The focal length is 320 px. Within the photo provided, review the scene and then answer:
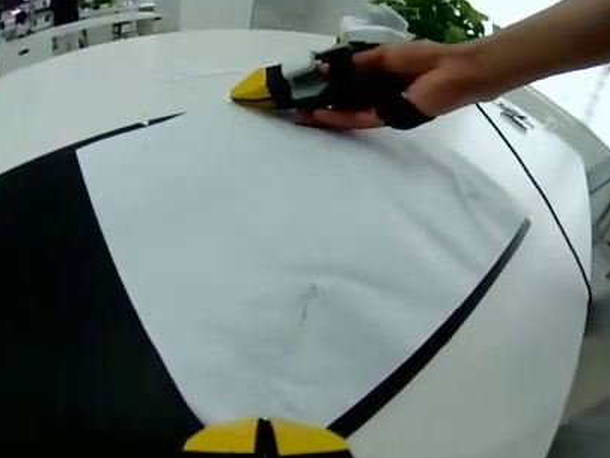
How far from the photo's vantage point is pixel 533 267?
0.809 feet

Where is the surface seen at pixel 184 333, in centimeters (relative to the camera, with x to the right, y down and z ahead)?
(-5.5, 4.8, 13.3)

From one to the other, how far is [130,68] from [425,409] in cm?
62.4

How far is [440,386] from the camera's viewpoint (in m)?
0.142

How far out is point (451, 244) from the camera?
216 mm

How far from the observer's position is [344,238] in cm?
19.8

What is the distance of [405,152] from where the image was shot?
318 millimetres

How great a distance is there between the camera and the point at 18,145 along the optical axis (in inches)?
9.25

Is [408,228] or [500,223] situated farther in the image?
[500,223]

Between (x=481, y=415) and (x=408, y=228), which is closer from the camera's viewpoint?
(x=481, y=415)

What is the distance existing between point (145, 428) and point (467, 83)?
12.18 inches

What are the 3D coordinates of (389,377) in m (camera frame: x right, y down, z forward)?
(0.043, 0.070, 0.138)

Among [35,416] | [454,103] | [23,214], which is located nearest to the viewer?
[35,416]

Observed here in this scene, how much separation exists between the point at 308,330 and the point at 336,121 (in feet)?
0.710

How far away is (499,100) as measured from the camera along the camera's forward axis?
1211 millimetres

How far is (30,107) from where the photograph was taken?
31.6 centimetres

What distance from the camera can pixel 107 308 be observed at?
134mm

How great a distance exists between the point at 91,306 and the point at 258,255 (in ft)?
0.316

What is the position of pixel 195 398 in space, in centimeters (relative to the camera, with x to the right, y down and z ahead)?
(-4.4, 6.9, 11.1)

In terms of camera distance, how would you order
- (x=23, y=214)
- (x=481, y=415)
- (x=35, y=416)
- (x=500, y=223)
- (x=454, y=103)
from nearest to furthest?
(x=35, y=416) → (x=481, y=415) → (x=23, y=214) → (x=454, y=103) → (x=500, y=223)

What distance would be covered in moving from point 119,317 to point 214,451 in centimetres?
9.0

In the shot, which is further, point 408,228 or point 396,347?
point 408,228

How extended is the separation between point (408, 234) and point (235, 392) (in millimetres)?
154
